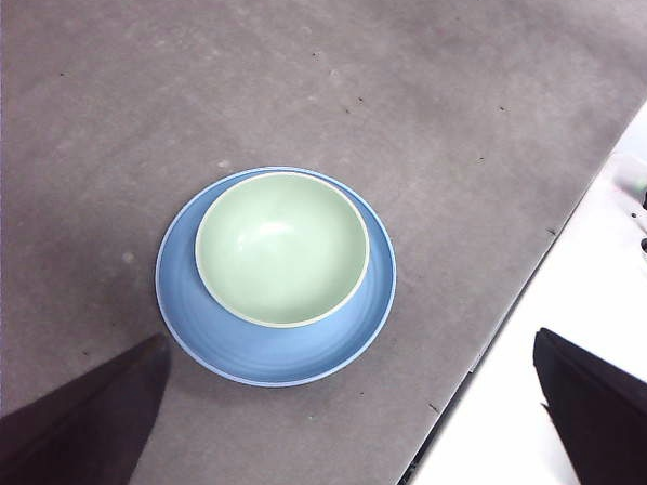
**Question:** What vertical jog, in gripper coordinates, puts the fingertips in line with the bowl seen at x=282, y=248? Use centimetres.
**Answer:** down 10.3

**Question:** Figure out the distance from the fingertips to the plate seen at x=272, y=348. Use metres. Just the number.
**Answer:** 0.290

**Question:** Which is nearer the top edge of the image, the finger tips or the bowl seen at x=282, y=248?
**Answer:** the bowl seen at x=282, y=248

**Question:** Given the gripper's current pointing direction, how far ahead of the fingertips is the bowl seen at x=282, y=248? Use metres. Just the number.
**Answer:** 0.305

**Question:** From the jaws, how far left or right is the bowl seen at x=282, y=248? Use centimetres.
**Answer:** left 6.6

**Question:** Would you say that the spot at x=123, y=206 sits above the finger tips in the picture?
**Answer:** yes

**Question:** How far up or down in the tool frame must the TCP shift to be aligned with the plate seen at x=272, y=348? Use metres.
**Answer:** down 0.160

